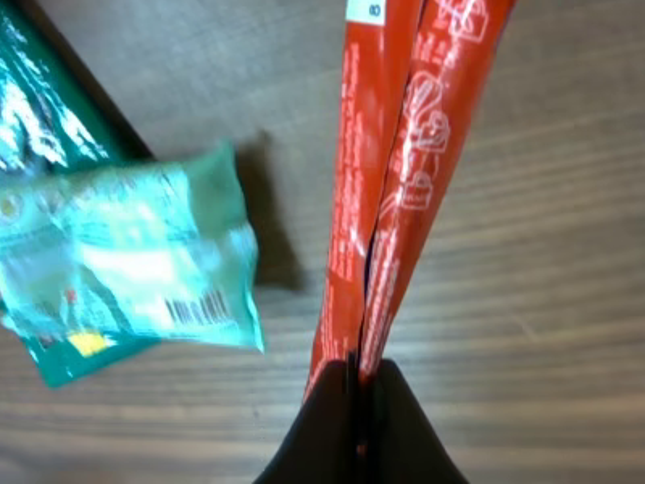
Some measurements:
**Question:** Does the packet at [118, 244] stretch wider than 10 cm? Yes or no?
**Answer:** No.

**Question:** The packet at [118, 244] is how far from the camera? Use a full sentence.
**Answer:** The packet at [118, 244] sits 19.8 cm from the camera.

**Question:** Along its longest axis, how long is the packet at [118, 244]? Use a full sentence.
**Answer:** The longest measurement of the packet at [118, 244] is around 10.2 cm.

